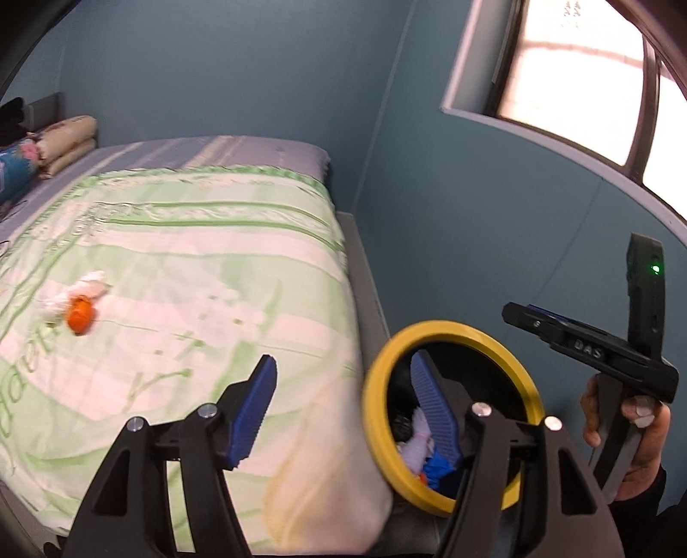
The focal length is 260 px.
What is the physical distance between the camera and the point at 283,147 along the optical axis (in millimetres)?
1221

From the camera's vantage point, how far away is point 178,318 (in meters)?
0.30

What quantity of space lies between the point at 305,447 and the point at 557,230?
512 mm

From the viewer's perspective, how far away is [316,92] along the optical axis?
4.082 ft

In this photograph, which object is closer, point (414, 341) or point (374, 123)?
point (414, 341)

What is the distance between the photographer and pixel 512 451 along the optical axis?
6.1 cm

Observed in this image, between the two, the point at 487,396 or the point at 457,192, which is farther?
the point at 457,192

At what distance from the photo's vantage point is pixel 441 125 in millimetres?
739

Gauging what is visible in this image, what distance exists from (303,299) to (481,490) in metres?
0.34

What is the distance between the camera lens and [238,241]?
0.43m

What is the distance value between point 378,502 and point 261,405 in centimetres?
22.8

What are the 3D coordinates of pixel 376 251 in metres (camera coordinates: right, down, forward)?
(0.158, -0.203, 1.304)

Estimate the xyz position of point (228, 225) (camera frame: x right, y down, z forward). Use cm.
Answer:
(-22.7, -13.1, 47.1)

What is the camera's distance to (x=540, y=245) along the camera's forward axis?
15.52 inches

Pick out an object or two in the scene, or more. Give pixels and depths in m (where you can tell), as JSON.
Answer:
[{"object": "yellow-rimmed black trash bin", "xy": [430, 333], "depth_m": 0.343}, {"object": "crumpled white tissue", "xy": [88, 286]}, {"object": "window", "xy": [571, 82]}]

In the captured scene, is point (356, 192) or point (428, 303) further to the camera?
point (356, 192)

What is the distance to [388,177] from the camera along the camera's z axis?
3.965 ft

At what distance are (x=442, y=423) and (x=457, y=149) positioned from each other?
808mm
